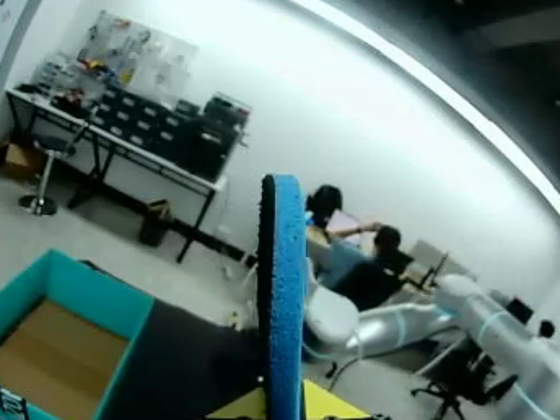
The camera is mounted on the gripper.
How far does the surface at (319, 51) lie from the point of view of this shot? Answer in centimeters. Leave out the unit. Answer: 296.5
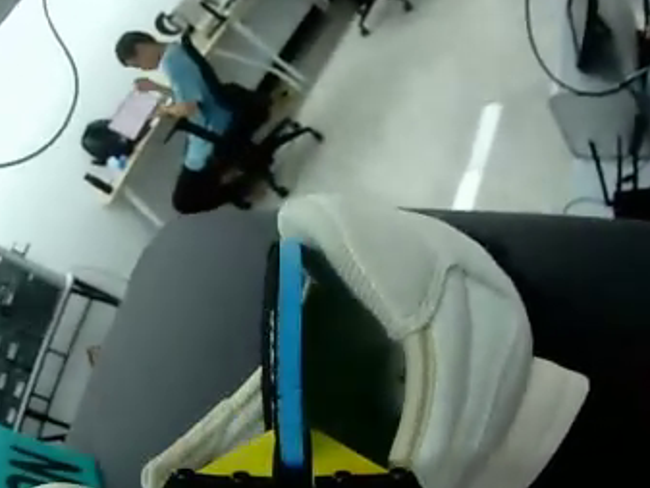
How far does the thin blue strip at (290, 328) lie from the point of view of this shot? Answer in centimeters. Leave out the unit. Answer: 10.8
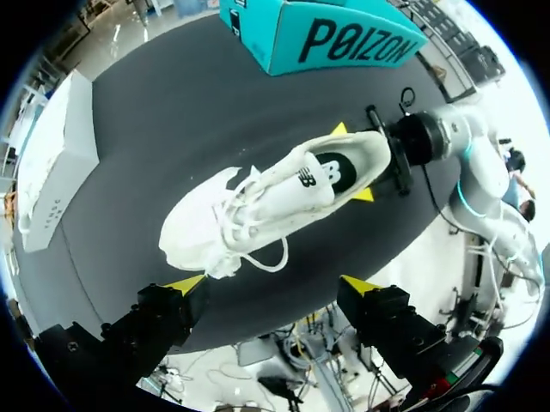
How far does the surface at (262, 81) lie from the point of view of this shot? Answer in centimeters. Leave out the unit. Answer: 25.0
